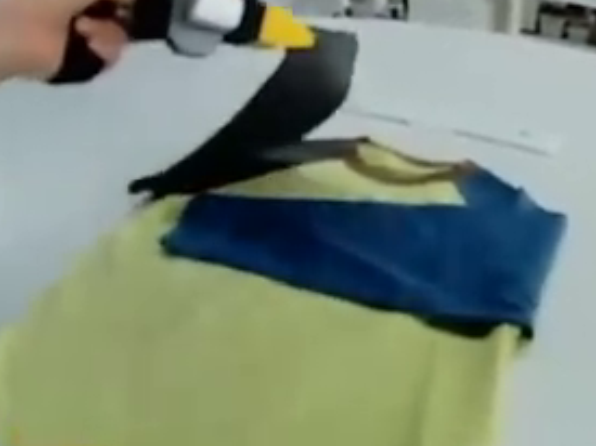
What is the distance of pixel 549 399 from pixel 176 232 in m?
0.312

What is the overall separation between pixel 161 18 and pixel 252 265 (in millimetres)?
187

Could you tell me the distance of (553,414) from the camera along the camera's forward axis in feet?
0.661

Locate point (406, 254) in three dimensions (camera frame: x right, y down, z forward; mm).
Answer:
(78, 23, 325)

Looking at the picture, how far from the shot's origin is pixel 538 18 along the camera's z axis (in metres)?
3.631

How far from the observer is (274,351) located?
0.272 meters

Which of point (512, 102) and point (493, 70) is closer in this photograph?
point (512, 102)

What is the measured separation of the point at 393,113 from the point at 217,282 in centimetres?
33.1

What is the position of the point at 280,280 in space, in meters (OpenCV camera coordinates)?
(-0.013, 0.041, 0.324)

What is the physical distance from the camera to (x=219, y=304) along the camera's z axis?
0.313 m

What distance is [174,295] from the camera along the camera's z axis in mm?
327

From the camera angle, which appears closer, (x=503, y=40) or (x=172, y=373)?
(x=172, y=373)

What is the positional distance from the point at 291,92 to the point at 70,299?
0.239 metres

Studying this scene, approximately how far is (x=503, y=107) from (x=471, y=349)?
40.7 centimetres

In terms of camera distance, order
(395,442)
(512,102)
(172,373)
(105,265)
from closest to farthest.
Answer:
(395,442) < (172,373) < (105,265) < (512,102)

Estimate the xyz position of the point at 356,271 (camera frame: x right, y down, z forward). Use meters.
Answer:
(0.041, 0.034, 0.317)

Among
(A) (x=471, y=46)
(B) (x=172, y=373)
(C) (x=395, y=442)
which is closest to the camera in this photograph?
(C) (x=395, y=442)

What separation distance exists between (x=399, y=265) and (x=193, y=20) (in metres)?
0.213

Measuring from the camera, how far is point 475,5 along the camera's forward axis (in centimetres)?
207.7

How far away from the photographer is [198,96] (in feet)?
2.330

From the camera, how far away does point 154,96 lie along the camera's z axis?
752 millimetres

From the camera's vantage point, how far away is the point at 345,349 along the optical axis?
26.6cm
